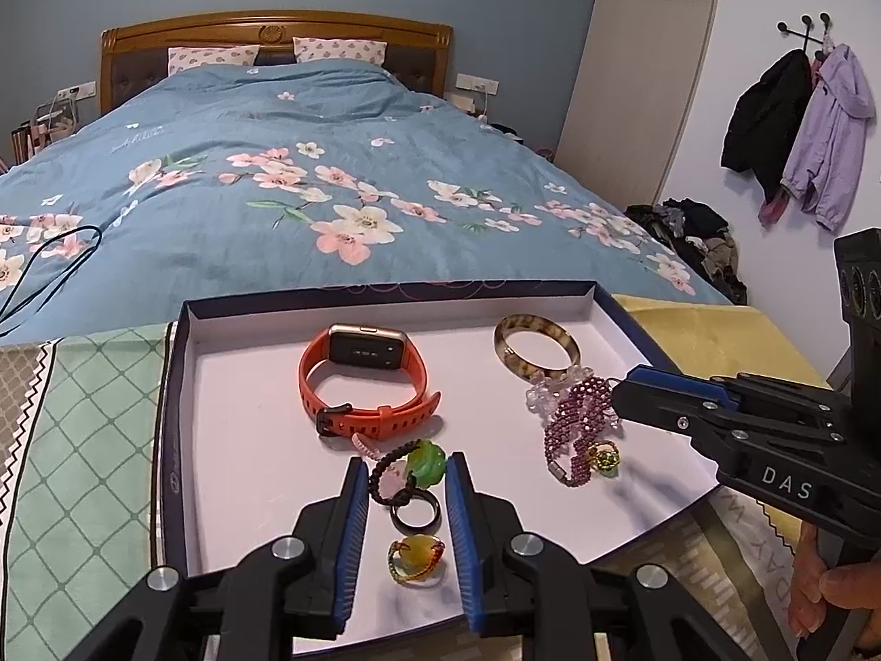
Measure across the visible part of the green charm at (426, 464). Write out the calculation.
Actual size ≈ 1.3 cm
Edge pixels: (415, 480), (440, 447)
Size in the image = √((440 − 415)² + (480 − 447)²) = 41 px
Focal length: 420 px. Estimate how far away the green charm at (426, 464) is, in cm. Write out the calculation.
Depth = focal length × actual size / size in the image = 420 × 1.3 / 41 = 13.3 cm
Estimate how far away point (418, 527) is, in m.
0.167
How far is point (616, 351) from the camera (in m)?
0.291
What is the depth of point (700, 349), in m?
0.322
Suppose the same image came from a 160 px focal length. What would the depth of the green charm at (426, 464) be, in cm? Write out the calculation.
Depth = focal length × actual size / size in the image = 160 × 1.3 / 41 = 5.1 cm
